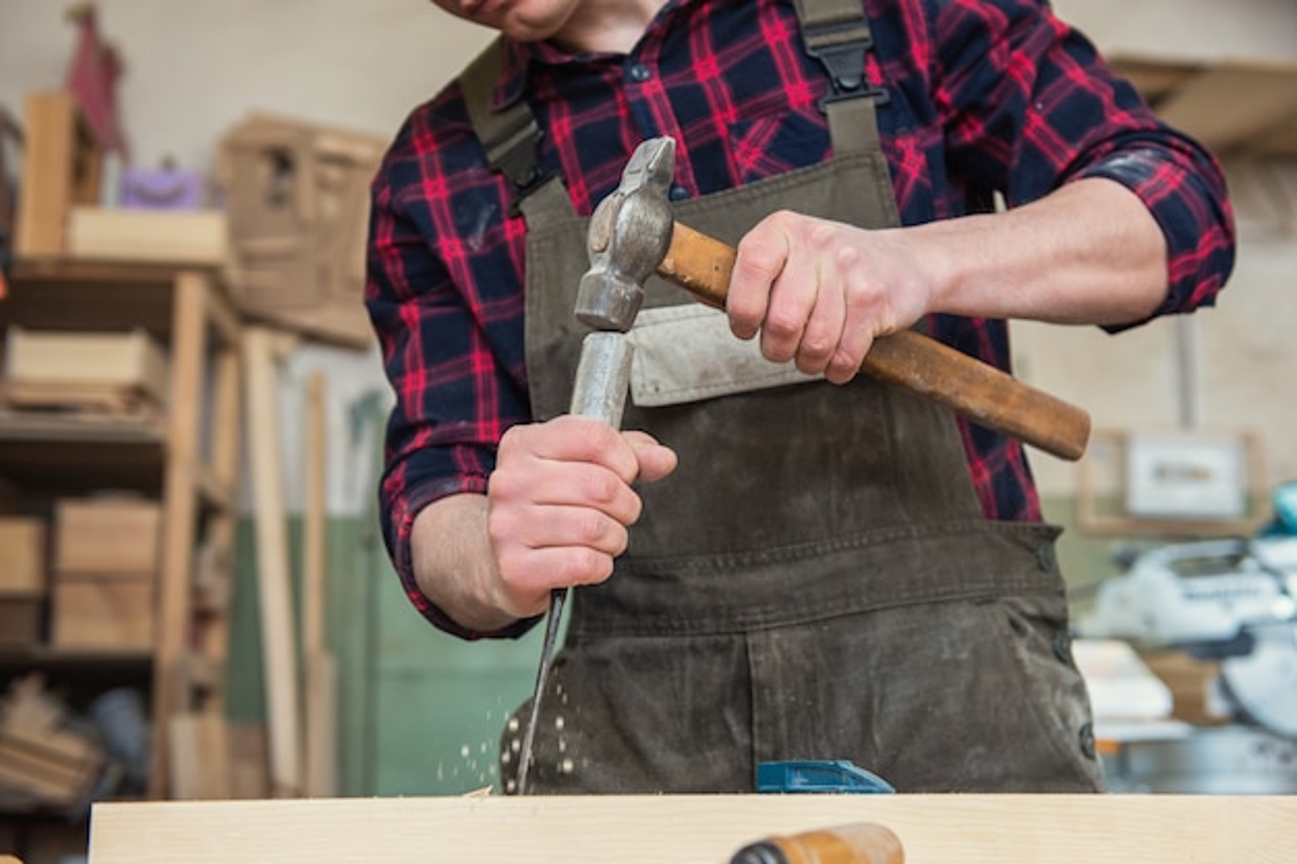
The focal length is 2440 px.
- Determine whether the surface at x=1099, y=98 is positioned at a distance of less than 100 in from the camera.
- Yes.
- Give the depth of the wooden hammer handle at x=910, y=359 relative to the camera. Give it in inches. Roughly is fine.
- Maybe 63 in.
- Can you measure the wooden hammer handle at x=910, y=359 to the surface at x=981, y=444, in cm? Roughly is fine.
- It comes to 13 cm.
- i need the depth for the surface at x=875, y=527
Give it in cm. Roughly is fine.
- Somewhere near 166 cm.
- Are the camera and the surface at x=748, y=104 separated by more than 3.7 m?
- No.
